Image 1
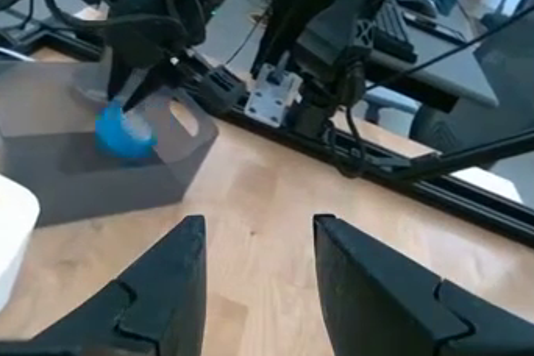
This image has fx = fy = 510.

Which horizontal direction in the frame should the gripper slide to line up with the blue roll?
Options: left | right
left

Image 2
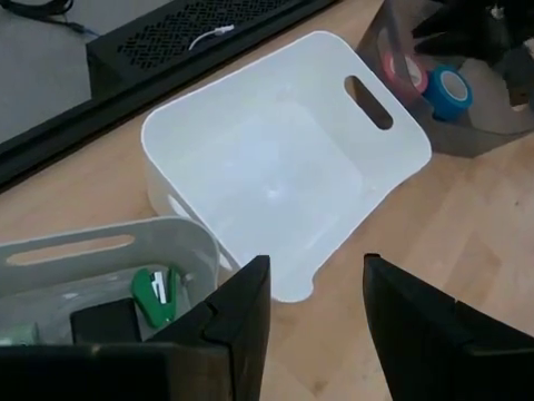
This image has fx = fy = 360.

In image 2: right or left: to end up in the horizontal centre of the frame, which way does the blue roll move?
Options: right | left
left

